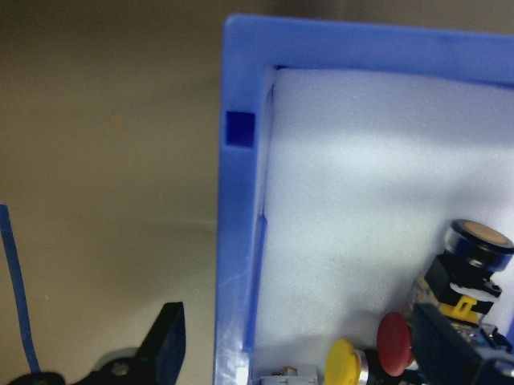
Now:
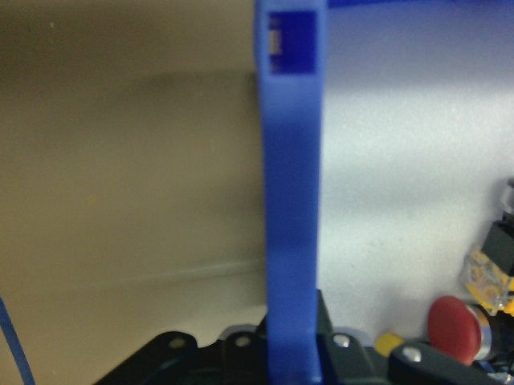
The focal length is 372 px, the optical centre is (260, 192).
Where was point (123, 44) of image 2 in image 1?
out of view
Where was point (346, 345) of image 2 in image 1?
on the gripper
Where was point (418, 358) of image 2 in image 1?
moved
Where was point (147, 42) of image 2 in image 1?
out of view
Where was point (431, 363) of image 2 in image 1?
on the gripper
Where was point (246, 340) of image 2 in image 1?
on the gripper
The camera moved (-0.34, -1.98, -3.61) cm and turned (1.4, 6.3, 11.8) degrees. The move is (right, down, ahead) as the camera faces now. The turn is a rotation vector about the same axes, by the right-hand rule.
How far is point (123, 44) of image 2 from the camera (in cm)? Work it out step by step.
In image 1: out of view, so can't triangulate
Estimated depth ≈ 21.9 cm
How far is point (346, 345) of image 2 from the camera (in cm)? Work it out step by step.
In image 1: it moves with the camera, so can't triangulate
Estimated depth ≈ 11.2 cm
